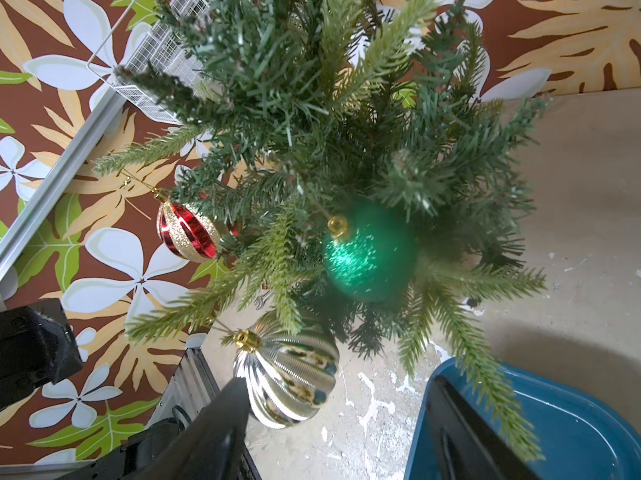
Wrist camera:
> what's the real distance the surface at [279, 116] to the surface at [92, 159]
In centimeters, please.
I get 60.4 cm.
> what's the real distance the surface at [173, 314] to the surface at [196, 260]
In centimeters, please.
I get 12.9 cm.
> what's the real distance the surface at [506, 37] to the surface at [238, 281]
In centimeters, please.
I get 47.9 cm.
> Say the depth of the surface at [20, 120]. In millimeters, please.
It's about 497 mm away.
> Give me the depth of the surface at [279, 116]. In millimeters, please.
147 mm or so.
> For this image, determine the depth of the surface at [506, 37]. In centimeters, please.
Its depth is about 37.1 cm.
